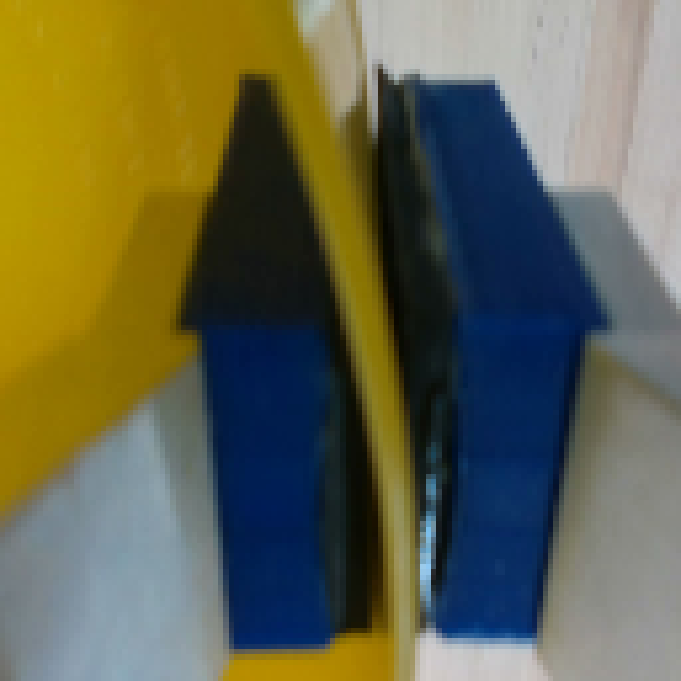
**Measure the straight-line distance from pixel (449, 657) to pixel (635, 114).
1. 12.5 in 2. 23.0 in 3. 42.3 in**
1

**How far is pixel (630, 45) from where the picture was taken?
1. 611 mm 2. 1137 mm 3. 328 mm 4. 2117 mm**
3

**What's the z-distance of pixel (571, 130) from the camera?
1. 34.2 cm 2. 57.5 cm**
1

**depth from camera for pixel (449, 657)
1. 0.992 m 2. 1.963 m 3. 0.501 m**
3

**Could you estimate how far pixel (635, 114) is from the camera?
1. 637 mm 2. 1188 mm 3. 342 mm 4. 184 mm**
3

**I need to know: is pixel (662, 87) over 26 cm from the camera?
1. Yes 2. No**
1

